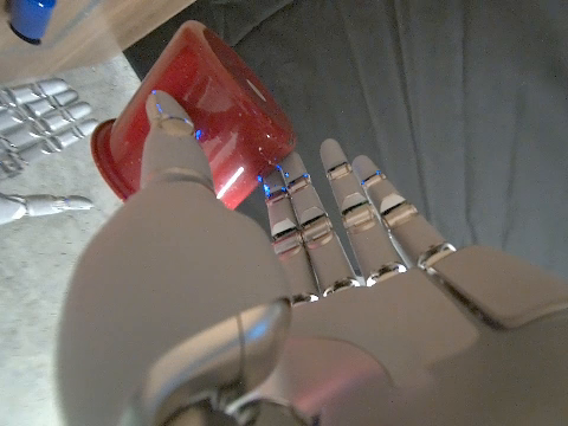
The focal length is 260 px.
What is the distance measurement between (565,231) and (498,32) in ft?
1.400

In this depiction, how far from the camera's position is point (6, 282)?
2.308 ft

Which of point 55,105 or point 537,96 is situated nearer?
point 55,105

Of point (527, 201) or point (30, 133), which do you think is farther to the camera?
point (527, 201)

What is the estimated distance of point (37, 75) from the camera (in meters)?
0.685

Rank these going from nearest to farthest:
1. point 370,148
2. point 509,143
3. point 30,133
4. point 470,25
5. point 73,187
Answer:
1. point 30,133
2. point 470,25
3. point 509,143
4. point 370,148
5. point 73,187

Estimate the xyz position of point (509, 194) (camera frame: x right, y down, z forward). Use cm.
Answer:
(51.2, -3.8, 55.6)

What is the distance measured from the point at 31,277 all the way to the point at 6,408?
29.2 centimetres

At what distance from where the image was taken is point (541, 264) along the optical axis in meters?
0.594

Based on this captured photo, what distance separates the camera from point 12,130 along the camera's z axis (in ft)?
1.110

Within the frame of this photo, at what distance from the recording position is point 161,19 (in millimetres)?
669

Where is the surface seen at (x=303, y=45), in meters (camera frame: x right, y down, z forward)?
(0.046, -0.345, 0.599)

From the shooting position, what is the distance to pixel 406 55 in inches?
20.08

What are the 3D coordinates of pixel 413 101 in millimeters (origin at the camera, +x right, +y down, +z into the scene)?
(279, -220, 548)

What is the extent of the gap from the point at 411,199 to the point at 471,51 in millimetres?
321

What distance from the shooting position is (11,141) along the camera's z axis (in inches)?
13.39

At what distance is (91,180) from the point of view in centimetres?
81.2

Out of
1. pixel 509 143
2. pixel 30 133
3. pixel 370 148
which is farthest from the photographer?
pixel 370 148

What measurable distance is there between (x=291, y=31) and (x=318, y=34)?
66 millimetres

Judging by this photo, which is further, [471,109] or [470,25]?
[471,109]

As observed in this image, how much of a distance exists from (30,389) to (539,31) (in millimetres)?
1314

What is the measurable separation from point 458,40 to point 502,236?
43.5cm

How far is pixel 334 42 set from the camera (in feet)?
1.846
